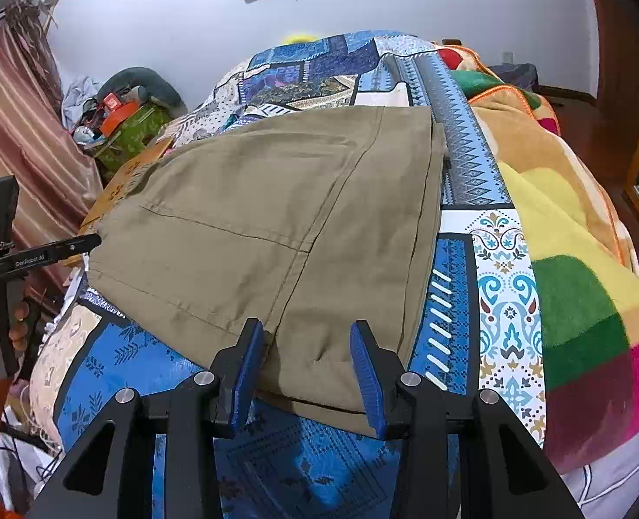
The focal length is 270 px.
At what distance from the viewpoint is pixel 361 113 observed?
0.28 metres

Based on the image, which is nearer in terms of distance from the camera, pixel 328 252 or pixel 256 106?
pixel 328 252

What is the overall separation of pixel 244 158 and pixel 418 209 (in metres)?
0.15

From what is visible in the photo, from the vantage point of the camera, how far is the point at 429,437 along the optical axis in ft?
0.17

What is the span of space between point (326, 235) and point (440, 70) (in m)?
0.40

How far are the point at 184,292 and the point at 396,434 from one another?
0.436 ft

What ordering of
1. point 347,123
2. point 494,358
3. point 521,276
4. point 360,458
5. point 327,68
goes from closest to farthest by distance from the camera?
1. point 360,458
2. point 494,358
3. point 521,276
4. point 347,123
5. point 327,68

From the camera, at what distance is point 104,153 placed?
3.924 feet

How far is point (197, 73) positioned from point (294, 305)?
5.869 feet

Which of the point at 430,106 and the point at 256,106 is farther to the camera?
the point at 256,106

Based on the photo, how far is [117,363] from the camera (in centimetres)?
11.4

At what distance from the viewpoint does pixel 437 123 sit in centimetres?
26.6

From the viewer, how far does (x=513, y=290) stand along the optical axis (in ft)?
0.45

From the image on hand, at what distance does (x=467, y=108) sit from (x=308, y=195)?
266mm

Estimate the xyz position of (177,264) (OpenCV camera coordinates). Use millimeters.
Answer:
(-91, 3, 157)

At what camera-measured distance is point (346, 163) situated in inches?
8.29

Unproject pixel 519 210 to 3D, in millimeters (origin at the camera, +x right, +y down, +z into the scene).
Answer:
(165, -40, 174)

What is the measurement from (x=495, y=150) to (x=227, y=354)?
0.30 m

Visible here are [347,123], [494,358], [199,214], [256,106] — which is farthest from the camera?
[256,106]

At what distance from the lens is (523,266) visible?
14.4cm

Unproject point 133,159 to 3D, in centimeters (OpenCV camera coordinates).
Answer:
(-71.8, -39.8, 81.7)

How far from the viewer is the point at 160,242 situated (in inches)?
6.77

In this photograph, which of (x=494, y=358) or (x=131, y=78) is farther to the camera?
(x=131, y=78)
